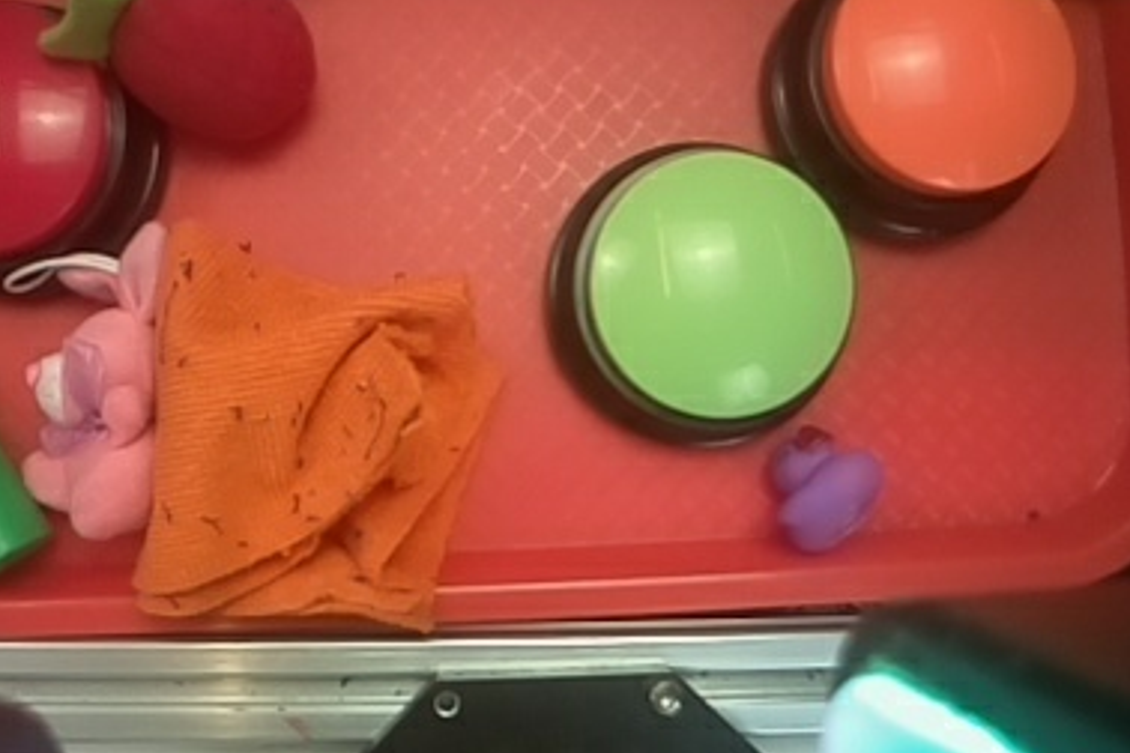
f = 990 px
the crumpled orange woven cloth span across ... 8.8 centimetres
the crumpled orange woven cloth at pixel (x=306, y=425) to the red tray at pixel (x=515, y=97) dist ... 12.0 centimetres
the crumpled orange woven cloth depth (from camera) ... 25.6 centimetres
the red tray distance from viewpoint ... 29.5 centimetres
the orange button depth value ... 27.0 centimetres
